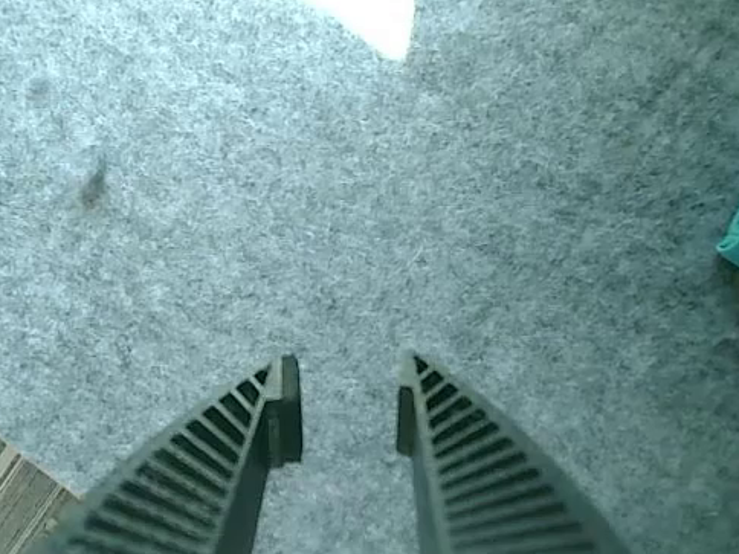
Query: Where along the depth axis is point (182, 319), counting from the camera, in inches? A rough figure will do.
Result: About 10in from the camera.
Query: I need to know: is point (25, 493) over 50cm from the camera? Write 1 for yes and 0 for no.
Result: 1
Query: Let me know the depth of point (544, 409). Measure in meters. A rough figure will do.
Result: About 0.24m.
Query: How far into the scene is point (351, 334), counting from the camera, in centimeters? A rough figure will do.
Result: Looks like 24cm.
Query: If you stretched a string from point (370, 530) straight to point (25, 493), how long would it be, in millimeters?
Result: Straight line: 988mm.
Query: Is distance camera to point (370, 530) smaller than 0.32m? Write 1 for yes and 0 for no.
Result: 1
